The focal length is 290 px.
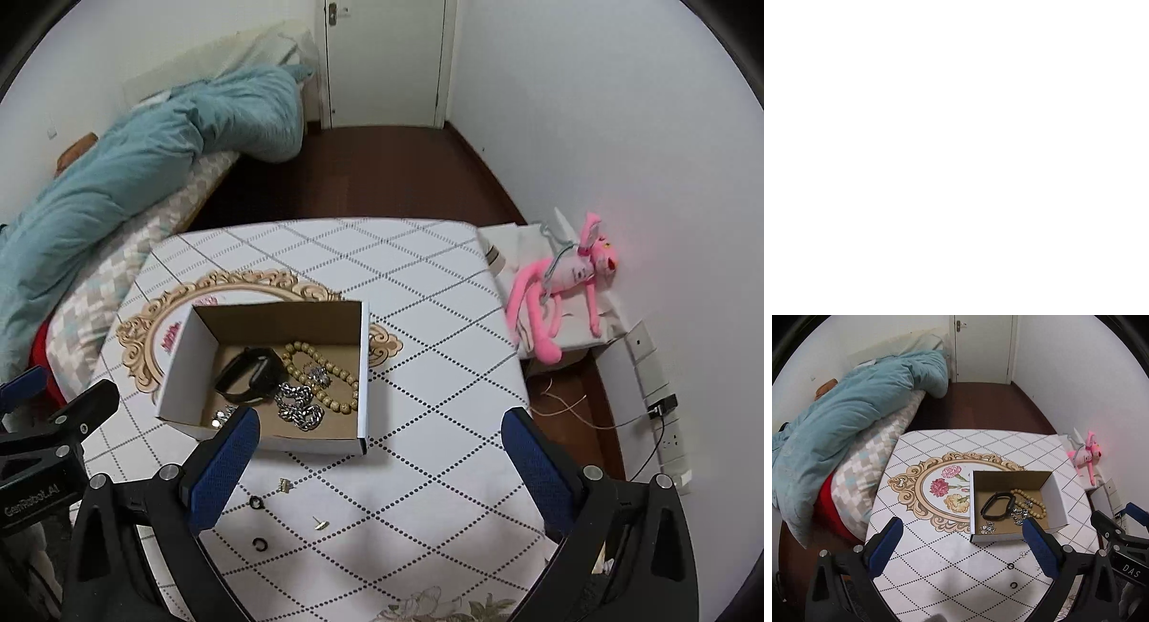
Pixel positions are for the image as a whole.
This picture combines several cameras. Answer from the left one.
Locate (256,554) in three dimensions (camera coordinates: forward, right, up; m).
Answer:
(0.187, -0.111, -0.205)

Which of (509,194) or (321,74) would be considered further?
(321,74)

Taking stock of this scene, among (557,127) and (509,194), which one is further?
(509,194)

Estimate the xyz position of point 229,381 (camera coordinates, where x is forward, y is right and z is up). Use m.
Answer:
(0.277, -0.157, -0.059)

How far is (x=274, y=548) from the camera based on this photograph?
7.56 inches

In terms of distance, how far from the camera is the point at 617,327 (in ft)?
1.94

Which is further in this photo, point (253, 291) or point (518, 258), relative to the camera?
point (518, 258)

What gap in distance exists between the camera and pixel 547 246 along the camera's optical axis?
769mm

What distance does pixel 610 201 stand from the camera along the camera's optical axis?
1.814 ft

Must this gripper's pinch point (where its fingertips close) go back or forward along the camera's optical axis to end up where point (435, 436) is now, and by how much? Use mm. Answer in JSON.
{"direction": "forward", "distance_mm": 130}

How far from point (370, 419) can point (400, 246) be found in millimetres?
241

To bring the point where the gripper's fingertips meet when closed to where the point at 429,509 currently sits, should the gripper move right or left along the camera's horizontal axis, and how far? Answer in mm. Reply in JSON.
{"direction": "right", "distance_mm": 42}

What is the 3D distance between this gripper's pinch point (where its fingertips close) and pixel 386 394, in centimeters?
15.7

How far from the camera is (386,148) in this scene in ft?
5.35

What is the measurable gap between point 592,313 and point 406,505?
2.279 ft

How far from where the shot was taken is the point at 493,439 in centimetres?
25.5

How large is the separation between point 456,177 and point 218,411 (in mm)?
1589

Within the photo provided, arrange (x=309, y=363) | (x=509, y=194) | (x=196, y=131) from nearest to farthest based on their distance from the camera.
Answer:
(x=309, y=363) < (x=196, y=131) < (x=509, y=194)

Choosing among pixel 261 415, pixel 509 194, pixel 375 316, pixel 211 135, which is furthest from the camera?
pixel 509 194

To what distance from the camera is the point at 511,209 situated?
1168mm

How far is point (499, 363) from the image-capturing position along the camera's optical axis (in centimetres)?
30.0

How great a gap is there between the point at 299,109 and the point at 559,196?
4.066ft

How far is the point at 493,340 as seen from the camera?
1.043 ft

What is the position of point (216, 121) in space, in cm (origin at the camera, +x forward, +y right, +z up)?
(55.5, -43.7, 54.1)

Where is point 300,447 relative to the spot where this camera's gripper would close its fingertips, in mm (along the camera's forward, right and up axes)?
(93, -67, -64)

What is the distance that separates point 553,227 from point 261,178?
1447mm

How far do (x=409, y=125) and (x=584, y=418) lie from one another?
2235 millimetres
